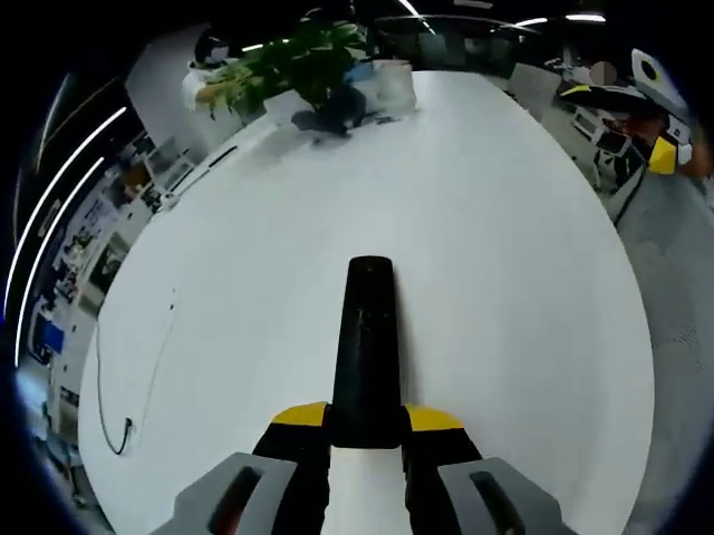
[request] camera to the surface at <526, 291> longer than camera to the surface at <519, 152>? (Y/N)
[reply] N
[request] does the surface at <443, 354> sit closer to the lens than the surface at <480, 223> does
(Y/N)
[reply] Y
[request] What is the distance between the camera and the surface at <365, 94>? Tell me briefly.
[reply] Somewhere near 409 mm.
